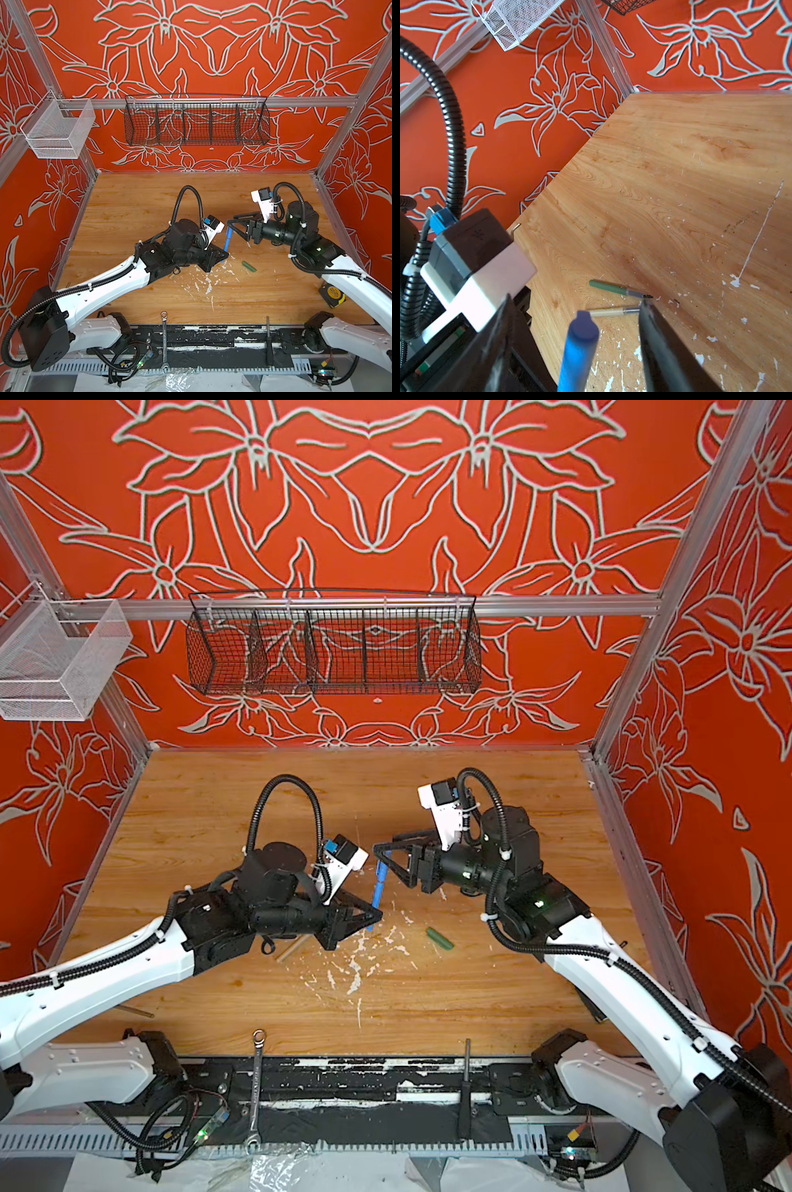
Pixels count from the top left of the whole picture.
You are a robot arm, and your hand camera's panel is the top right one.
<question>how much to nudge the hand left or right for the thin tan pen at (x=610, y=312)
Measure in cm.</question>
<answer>About 5.9 cm right, I think.</answer>
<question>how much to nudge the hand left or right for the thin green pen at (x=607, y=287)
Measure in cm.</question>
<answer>About 5.8 cm right, I think.</answer>
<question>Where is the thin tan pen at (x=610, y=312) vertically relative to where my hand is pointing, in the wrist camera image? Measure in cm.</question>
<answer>Should be 26.4 cm down.</answer>
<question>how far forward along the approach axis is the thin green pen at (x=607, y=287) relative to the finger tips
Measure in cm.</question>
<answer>22.1 cm or so.</answer>
